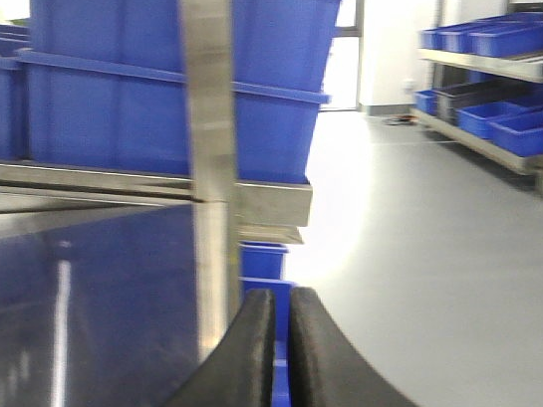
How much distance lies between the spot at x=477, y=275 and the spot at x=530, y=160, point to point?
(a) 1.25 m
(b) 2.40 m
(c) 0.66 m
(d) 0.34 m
(a)
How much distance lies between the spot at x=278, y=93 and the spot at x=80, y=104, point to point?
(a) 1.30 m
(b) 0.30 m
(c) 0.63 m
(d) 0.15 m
(b)
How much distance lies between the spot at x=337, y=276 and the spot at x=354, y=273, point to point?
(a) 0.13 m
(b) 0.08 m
(b)
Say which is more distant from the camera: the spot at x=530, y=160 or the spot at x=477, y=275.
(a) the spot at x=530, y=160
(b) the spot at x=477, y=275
(a)
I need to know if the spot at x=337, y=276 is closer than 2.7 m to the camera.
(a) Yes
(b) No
(a)
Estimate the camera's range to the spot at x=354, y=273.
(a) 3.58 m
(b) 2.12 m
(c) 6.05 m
(b)
